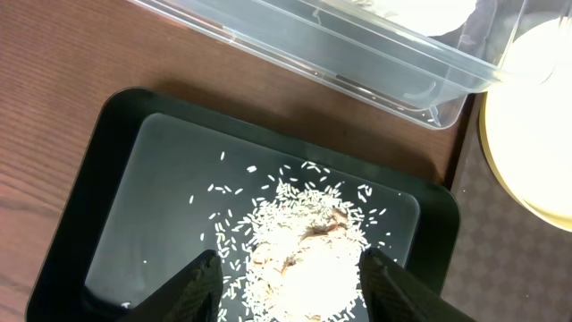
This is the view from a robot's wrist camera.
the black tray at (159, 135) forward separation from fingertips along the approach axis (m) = 0.154
